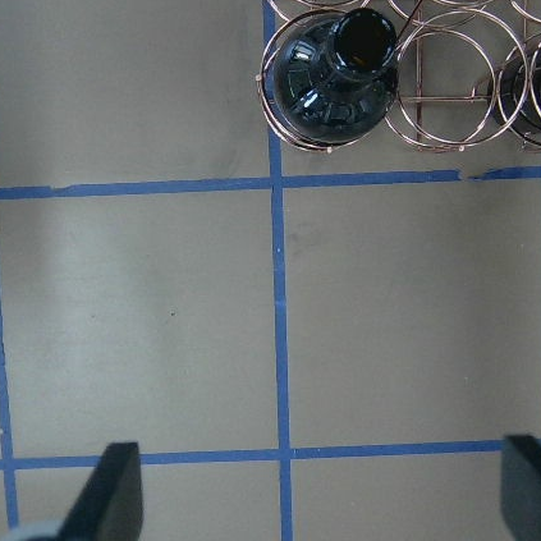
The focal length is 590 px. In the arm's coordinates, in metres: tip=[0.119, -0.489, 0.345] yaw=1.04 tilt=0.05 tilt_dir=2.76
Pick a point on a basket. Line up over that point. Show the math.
Basket: at (438, 54)
Where the gripper would land: (291, 283)
Error right in the picture ~ 0.122 m
Error up in the picture ~ 0.189 m
Picture right, in the arm's axes = (cos(yaw), sin(yaw)) = (cos(1.04), sin(1.04)) = (0.506, 0.862)
Picture up, in the arm's axes = (-sin(yaw), cos(yaw)) = (-0.862, 0.506)
Move = error right * picture right + error up * picture up = 0.122 * (0.506, 0.862) + 0.189 * (-0.862, 0.506) = (-0.101, 0.201) m
Goal = tip + move = (0.119, -0.489) + (-0.101, 0.201) = (0.018, -0.288) m
Length of the move = sqrt((-0.101)**2 + 0.201**2) = 0.225 m
Already lined up (within 0.02 m)? 0.225 >= 0.02, so no
